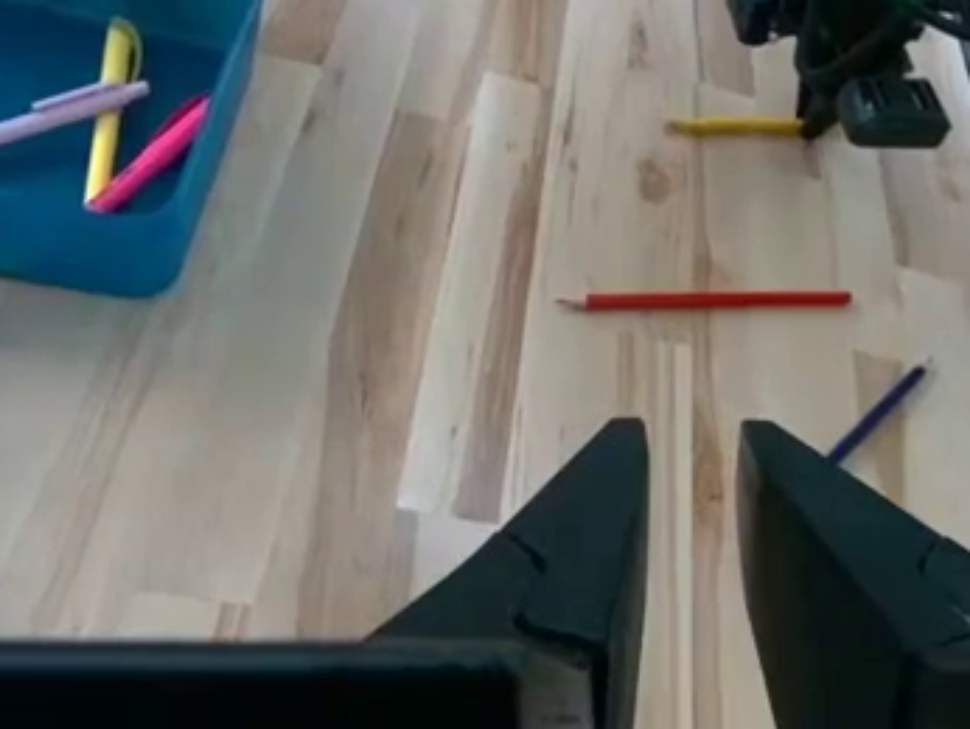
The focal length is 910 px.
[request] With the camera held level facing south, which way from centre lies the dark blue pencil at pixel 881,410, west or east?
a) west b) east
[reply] a
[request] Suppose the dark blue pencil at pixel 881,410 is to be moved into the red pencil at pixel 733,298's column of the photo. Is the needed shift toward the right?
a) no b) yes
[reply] a
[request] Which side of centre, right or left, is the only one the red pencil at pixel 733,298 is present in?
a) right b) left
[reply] a
